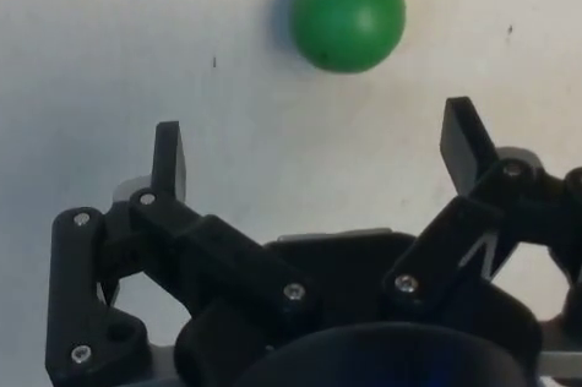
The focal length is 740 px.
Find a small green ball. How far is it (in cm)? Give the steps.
Position in the image: (348, 12)
Edges: (288, 14), (406, 14)
Size in pixels = 406 - 288 = 118 px
Real size ≈ 4.3 cm
Depth = focal length · real size / size in pixels = 740 · 4.3 / 118 = 27.0 cm
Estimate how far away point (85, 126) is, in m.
0.335
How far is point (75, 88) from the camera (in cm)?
32.3
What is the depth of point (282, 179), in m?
0.359
